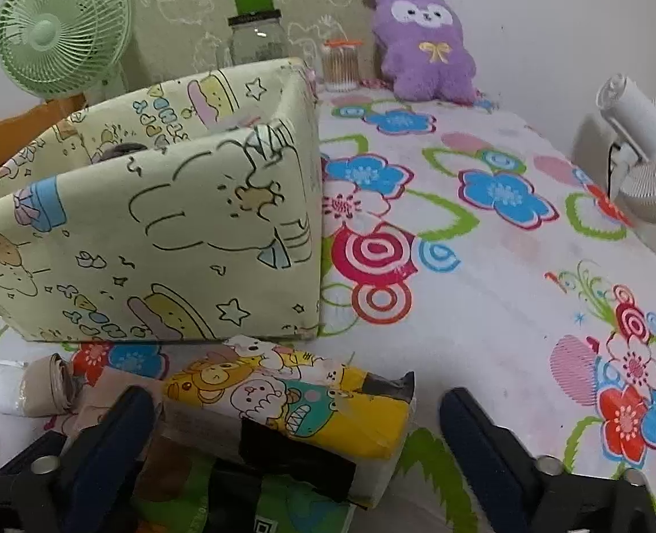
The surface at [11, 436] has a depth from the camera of eleven centimetres.
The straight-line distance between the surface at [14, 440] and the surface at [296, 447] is sixteen centimetres.
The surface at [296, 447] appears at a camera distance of eight centimetres.
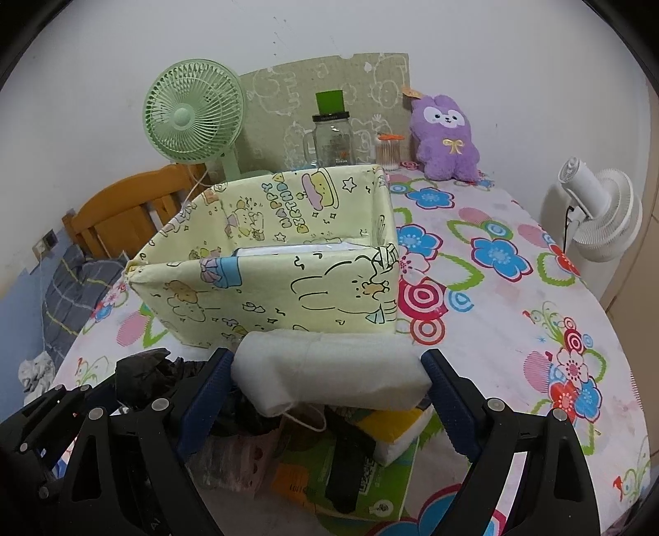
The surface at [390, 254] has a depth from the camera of twelve centimetres.
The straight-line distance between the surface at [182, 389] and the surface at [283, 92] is sixty-three centimetres.
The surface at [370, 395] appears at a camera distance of ten centimetres.
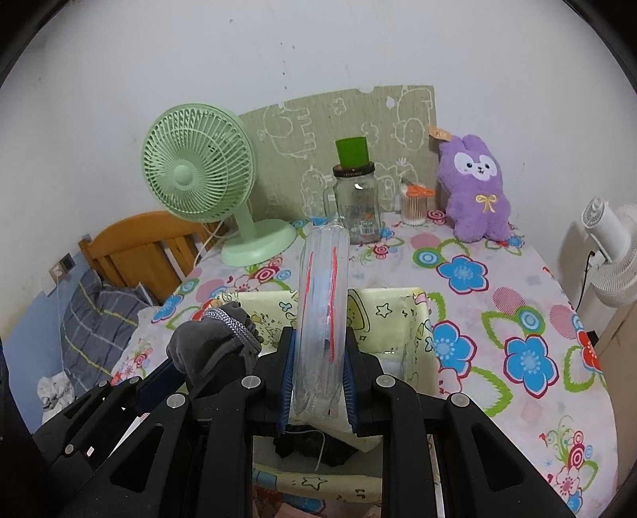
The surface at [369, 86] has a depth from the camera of thirty-eight centimetres.
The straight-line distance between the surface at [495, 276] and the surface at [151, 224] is eighty-nine centimetres.
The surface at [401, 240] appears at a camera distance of forty-three centimetres.
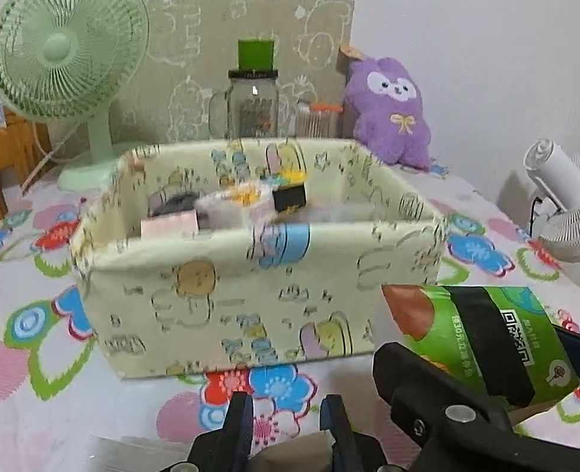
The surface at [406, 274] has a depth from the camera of nineteen centimetres.
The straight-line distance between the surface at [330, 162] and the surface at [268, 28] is forty-one centimetres.
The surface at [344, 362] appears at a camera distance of twenty-two centimetres.
